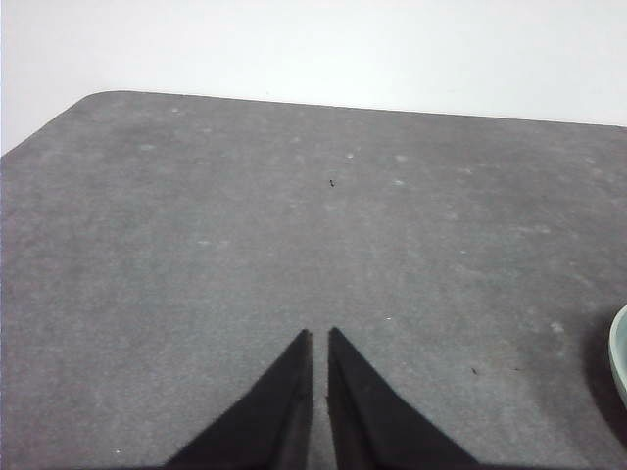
1. How far apart, point to point, are the surface at (343, 340) and the surface at (350, 213) (m)? Leave out the unit.
0.317
2. Range to the surface at (350, 213) (m)? Leave out the unit.
0.426
3. depth from camera for the surface at (195, 327)
Measure in m. Leave out the unit.
0.284
4. what is distance of the surface at (225, 225) to the camera
Measure in m. Leave out the unit.
0.389
5. I'm wondering how far the surface at (168, 452) is from the surface at (195, 327). Measure in m. Leave out the unit.
0.084
6. What's the depth of the surface at (228, 286) in this frame (m)? Leave out the unit.
0.321
7. Which is more close to camera, the surface at (168, 452) or the surface at (265, 302)?
surface at (168, 452)
8. Depth to the surface at (343, 340), please. Measure in m. Leave out the unit.
0.113
